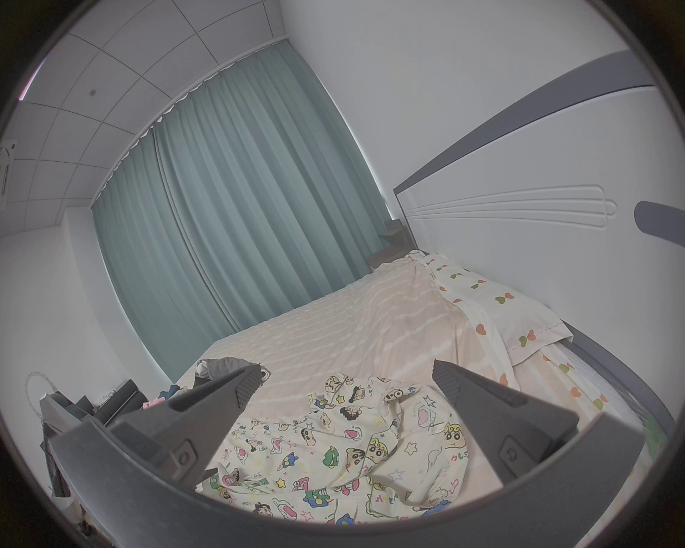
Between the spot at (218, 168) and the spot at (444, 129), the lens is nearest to the spot at (444, 129).
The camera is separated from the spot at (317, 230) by 148cm.
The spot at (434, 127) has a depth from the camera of 43cm.
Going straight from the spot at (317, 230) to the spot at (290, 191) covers 39cm.
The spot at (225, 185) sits 132cm from the camera.
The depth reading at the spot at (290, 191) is 139cm.
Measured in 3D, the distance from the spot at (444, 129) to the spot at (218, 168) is 170cm.
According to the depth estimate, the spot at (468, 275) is 49cm from the camera.
